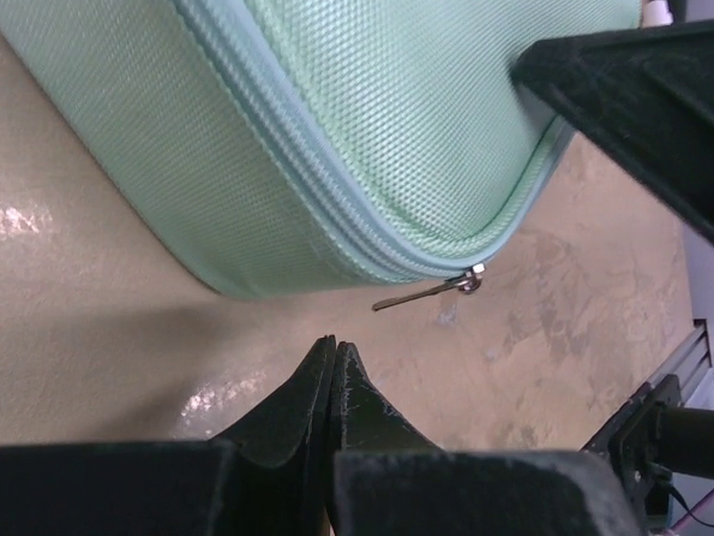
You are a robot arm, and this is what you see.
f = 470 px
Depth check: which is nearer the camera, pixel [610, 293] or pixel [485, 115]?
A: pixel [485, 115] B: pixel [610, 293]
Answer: A
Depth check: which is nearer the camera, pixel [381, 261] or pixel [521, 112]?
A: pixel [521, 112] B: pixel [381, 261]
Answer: B
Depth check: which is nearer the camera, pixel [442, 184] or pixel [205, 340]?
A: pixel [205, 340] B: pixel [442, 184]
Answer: B
